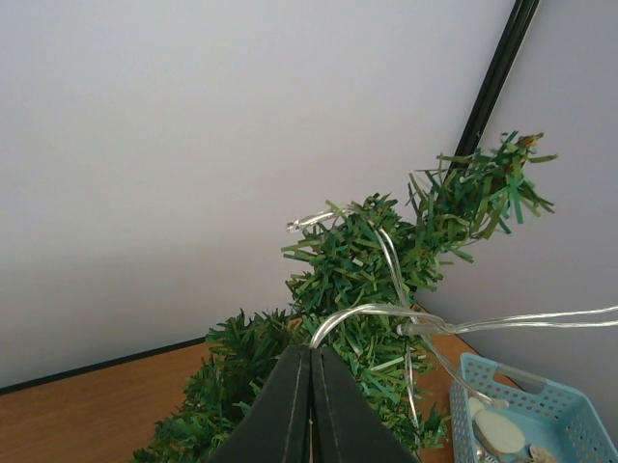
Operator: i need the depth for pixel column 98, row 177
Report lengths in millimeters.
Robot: Approx. 459 millimeters.
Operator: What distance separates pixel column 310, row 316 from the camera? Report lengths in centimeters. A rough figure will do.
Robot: Approx. 17 centimeters.
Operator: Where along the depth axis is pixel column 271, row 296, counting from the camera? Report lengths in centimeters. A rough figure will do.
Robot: Approx. 74 centimeters.
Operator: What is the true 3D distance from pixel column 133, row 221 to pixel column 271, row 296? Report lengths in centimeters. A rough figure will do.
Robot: Approx. 32 centimeters.
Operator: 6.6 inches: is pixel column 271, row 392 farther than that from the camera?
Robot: Nope.
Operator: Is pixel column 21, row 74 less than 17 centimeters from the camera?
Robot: Nope.
